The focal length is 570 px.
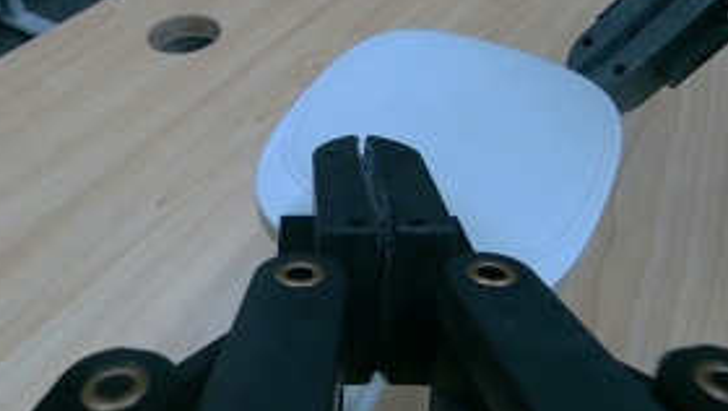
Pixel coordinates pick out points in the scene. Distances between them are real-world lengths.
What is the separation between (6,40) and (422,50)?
1.772m

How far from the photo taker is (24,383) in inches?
8.09

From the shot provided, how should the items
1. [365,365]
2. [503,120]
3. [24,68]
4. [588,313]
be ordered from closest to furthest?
[365,365], [503,120], [588,313], [24,68]

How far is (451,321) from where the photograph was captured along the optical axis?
76 mm

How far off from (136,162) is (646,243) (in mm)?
251

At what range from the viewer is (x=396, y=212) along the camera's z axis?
0.089 meters

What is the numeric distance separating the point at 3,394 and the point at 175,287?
7.4 centimetres

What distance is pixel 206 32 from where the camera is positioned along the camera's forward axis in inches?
14.81

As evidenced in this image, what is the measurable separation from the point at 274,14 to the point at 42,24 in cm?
146.0

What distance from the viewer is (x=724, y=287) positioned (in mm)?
252

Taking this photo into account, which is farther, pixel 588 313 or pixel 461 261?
pixel 588 313

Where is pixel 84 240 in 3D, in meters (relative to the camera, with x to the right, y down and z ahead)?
(-0.130, 0.016, 0.252)

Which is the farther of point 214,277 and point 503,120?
point 214,277

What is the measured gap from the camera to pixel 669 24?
14.9 centimetres

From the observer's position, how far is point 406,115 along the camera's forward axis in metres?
0.130

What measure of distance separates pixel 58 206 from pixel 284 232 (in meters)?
0.218

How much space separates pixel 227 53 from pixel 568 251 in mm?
304

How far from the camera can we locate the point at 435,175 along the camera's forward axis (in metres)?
0.114

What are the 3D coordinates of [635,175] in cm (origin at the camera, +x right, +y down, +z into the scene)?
(13.7, -1.5, 29.7)

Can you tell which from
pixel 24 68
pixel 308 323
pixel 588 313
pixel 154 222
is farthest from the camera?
pixel 24 68

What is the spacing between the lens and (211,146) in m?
0.298

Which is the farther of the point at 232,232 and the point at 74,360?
the point at 232,232

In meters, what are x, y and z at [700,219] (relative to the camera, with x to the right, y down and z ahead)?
(0.158, 0.007, 0.277)
